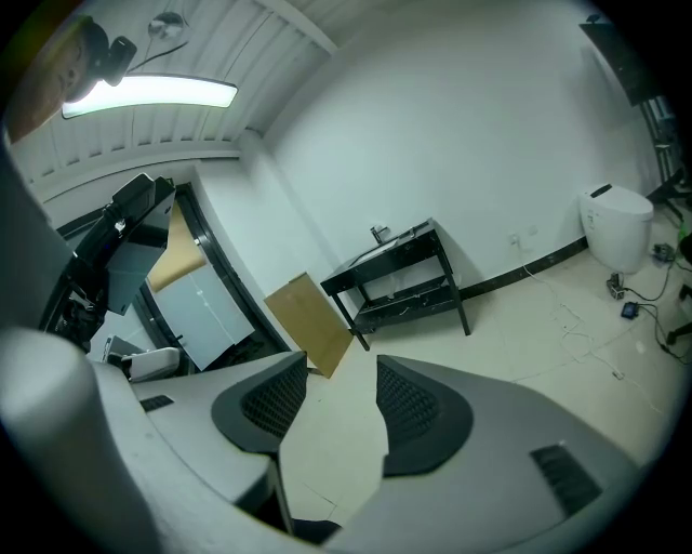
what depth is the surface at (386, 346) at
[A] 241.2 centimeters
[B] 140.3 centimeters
B
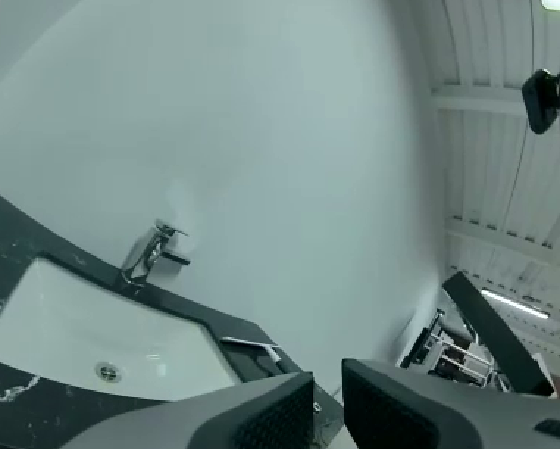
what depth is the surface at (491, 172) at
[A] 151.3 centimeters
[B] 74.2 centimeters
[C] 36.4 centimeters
A
